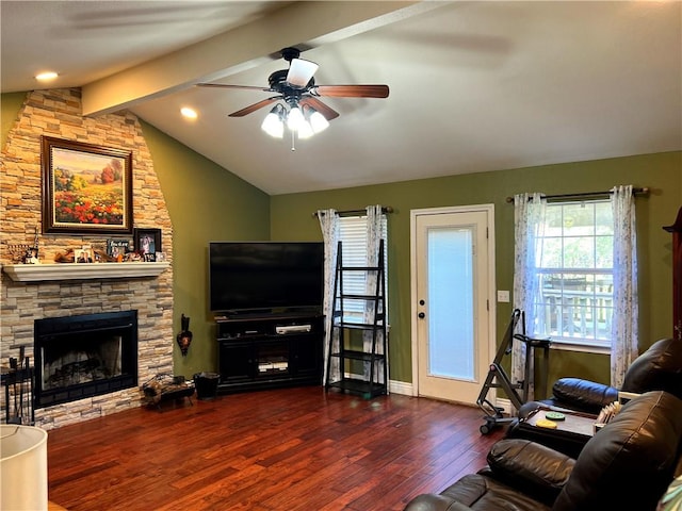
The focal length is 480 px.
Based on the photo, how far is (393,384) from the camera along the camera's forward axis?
5633 millimetres

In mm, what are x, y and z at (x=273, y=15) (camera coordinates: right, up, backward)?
(-427, 1516, -3025)

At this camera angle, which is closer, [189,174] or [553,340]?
[553,340]

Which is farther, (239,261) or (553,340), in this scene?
(239,261)

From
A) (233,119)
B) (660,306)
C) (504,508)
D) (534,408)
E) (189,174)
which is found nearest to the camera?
(504,508)

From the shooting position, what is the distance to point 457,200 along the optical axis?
516cm

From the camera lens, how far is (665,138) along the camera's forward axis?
3902 mm

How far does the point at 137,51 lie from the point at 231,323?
3.13 metres

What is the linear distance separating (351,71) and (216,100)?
1462 millimetres

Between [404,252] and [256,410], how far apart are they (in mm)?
2373

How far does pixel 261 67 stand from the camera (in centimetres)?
382

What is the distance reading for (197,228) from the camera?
19.1ft

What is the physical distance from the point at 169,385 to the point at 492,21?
4469 mm

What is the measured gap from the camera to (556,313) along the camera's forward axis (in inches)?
182

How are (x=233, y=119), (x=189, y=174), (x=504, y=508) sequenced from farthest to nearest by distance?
(x=189, y=174) > (x=233, y=119) > (x=504, y=508)

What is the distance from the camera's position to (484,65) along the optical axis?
3.41 metres

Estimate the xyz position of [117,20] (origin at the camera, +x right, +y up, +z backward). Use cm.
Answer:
(-133, 140, -285)

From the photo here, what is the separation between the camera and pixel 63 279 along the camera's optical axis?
443cm

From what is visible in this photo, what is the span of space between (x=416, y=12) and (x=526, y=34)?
0.93 m

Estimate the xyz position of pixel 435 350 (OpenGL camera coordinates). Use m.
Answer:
(1.05, -1.06, -5.35)

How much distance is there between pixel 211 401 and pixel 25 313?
2.04 m

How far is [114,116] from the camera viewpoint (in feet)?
16.5

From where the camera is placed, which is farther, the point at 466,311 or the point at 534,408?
the point at 466,311
